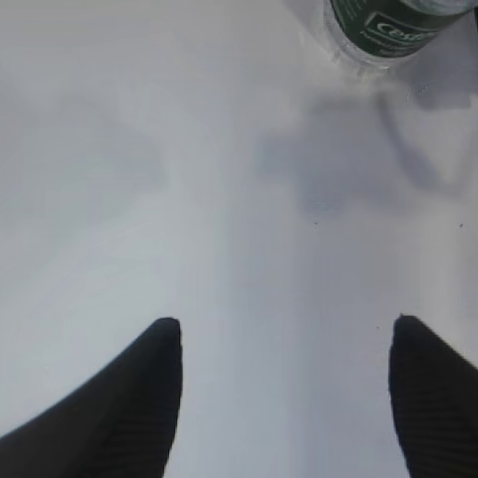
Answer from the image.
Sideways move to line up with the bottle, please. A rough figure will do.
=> Right: 4 cm.
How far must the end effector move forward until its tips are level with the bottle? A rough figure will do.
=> 13 cm.
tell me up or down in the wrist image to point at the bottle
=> Up.
